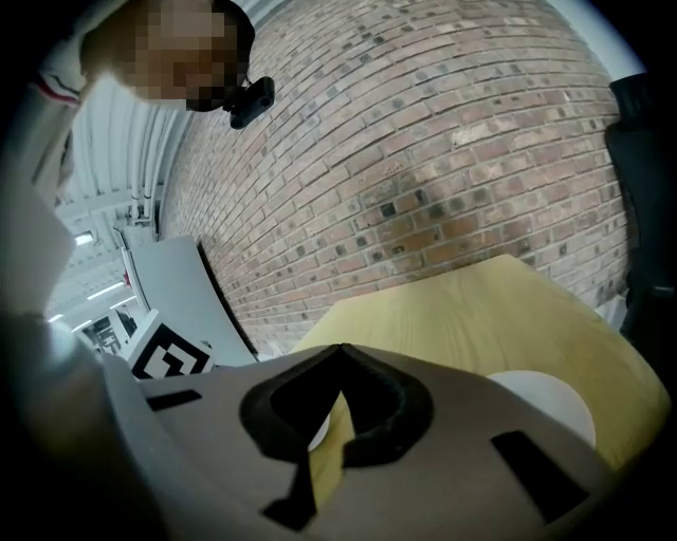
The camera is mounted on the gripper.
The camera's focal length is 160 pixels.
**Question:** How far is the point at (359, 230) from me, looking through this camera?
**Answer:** 52.6 cm

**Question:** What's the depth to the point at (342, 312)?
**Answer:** 51.6 cm

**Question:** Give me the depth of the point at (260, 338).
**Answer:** 106.9 cm

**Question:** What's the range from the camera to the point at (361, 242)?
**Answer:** 53.5 cm

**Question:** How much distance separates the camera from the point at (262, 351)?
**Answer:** 113.5 cm

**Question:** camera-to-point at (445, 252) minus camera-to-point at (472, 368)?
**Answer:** 28.3 cm

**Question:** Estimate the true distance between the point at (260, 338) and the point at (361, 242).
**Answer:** 107.5 cm

